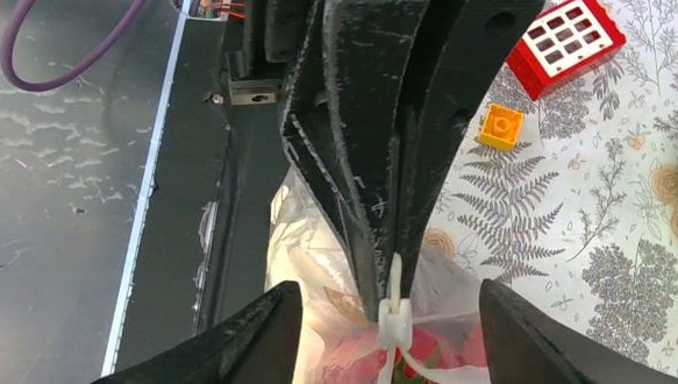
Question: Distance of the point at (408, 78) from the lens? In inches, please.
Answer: 5.4 in

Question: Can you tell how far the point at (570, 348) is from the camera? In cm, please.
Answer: 8.9 cm

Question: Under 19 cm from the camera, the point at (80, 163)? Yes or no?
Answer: no

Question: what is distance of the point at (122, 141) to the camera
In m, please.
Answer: 0.475 m

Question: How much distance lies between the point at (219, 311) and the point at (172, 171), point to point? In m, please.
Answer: 0.131 m

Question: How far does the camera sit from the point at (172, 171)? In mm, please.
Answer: 463 mm

